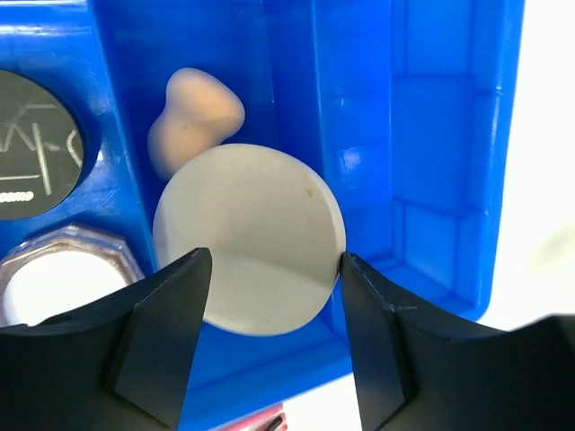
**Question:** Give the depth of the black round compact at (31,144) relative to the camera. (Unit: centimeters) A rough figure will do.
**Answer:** 14 cm.

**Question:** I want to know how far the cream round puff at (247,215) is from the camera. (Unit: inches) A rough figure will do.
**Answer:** 6 in.

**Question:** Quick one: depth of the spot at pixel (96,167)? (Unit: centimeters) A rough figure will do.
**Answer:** 18 cm.

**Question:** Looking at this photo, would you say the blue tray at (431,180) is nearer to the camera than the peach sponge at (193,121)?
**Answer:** No.

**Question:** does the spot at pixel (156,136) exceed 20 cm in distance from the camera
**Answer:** No.

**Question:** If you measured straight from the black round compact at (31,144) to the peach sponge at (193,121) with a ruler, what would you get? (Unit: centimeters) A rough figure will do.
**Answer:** 7 cm.

